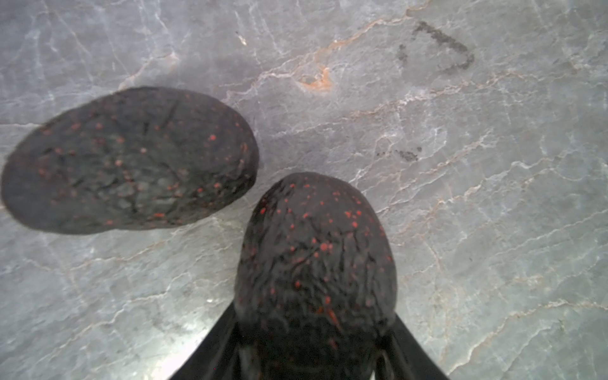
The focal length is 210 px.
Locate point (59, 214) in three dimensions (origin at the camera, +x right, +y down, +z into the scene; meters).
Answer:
(-0.081, 0.010, 0.070)

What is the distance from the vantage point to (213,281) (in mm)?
113

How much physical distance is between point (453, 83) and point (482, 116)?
26 mm

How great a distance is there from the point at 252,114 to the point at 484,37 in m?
0.15

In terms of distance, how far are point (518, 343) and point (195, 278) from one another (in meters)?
0.19

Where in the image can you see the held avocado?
(315,263)

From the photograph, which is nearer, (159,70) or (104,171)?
(104,171)

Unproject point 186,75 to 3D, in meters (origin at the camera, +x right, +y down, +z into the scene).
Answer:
(-0.066, -0.055, 0.117)

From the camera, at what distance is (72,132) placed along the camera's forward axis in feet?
0.22

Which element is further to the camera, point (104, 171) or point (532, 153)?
point (532, 153)

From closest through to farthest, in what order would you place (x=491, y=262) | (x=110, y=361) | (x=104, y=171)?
(x=104, y=171), (x=110, y=361), (x=491, y=262)

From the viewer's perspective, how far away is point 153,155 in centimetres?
6.5

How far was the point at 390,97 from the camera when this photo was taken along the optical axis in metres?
0.13

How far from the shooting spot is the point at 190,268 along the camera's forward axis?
11.3 cm

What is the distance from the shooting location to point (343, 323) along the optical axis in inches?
2.37

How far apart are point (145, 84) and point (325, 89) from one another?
0.10m

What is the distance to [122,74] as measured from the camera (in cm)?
11.4

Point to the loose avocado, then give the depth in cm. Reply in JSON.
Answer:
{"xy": [131, 161], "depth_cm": 6.5}

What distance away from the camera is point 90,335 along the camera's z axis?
107 mm
